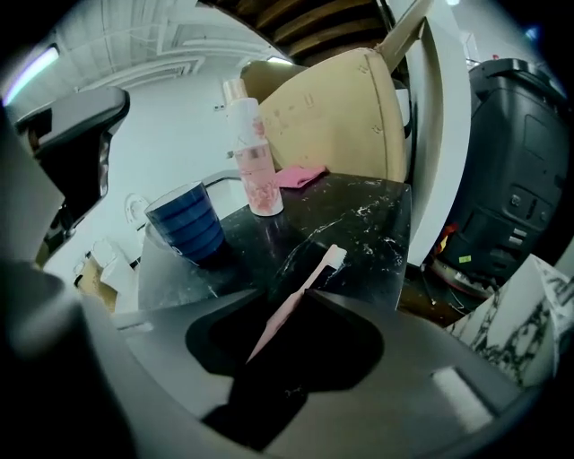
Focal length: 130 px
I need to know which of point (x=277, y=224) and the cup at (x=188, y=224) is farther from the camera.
Point (x=277, y=224).
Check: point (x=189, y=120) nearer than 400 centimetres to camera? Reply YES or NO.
YES.
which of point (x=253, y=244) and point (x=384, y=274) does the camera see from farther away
Point (x=253, y=244).
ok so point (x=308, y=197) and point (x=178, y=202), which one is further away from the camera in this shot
Point (x=308, y=197).
